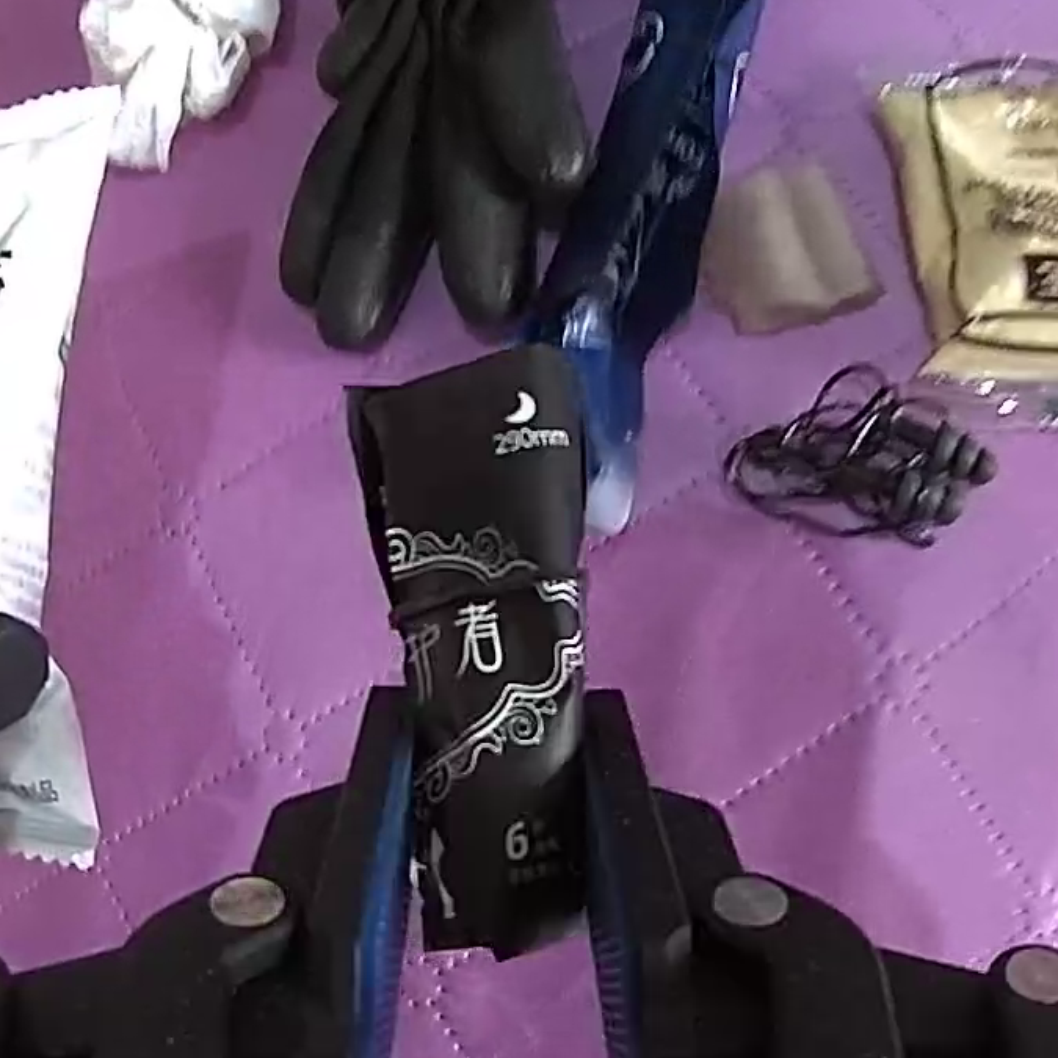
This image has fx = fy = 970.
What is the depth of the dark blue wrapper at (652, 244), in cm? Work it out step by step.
True size: about 3.0 cm
Edge pixels: (570, 220), (699, 259)
Size in pixels = sqrt((699 - 570)^2 + (259 - 220)^2) = 135 px
Depth = focal length * true size / size in pixels = 970 * 3.0 / 135 = 21.6 cm
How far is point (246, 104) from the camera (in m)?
0.26
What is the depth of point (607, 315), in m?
0.20
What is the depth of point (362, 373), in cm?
22.8
